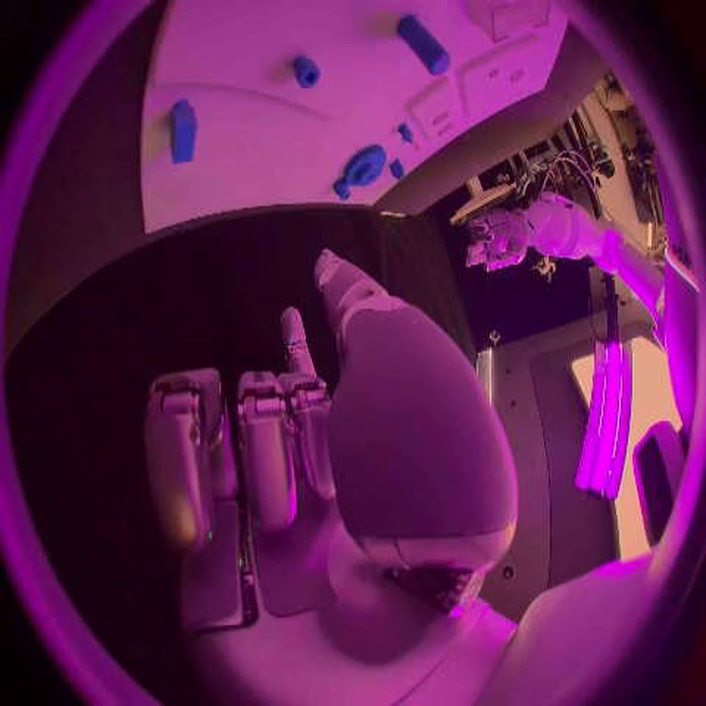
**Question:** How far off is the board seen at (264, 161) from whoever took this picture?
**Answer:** 133mm

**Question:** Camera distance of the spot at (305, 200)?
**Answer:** 236mm

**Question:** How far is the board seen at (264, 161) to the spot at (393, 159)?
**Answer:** 207mm

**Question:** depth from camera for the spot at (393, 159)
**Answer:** 243mm

